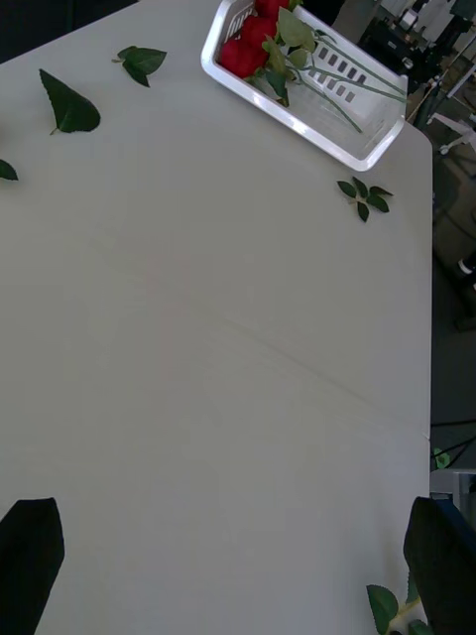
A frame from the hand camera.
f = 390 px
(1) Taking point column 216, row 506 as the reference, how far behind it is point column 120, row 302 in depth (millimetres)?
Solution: Roughly 63 mm
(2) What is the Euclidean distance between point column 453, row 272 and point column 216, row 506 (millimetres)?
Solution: Roughly 2314 mm
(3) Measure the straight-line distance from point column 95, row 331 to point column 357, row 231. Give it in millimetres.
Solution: Roughly 470 mm
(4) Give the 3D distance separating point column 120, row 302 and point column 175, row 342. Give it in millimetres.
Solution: Roughly 71 mm
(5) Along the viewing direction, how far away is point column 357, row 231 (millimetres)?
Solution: Roughly 659 mm
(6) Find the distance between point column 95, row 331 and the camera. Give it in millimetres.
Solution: Roughly 381 mm
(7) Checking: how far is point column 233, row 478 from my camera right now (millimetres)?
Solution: Roughly 365 mm
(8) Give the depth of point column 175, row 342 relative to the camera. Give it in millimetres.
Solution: Roughly 412 mm
